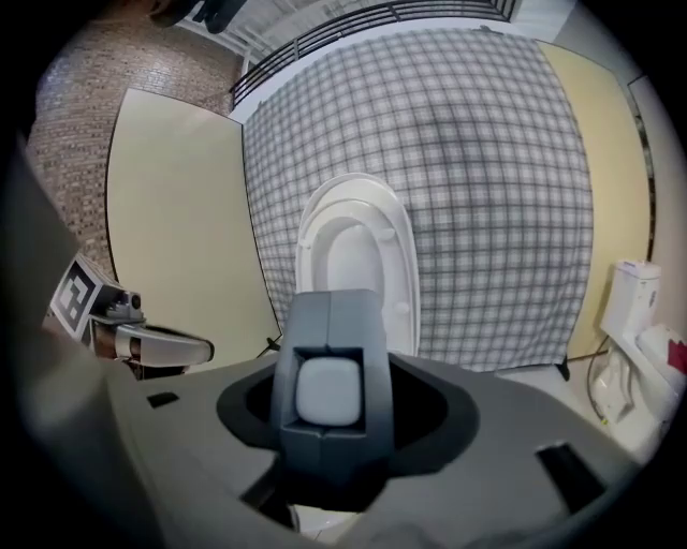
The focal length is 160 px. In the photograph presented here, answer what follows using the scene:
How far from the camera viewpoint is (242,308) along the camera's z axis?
3.186ft

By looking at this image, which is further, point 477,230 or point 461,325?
point 461,325

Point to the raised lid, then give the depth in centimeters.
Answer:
(355, 252), 47.6 centimeters

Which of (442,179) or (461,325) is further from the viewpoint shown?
(461,325)

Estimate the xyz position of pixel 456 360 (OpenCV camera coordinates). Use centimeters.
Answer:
(53.8, 43.1, 63.3)

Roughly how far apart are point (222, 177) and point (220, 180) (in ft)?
0.10

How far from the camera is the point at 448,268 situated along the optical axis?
1.810 feet

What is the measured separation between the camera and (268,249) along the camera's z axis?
1.01 m

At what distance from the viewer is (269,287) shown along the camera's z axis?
1144 millimetres

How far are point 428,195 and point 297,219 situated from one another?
60.7 cm

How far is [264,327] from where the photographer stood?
3.674ft

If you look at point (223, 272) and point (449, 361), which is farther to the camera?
point (223, 272)

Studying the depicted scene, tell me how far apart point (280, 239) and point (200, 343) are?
34.18 inches

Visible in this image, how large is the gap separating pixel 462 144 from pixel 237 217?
1.26 meters

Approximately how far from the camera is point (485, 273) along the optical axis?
49.4 cm

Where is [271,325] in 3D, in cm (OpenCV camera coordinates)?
(-58.1, 42.3, 117.3)

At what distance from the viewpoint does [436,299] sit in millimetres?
603

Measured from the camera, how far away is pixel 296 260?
504 millimetres
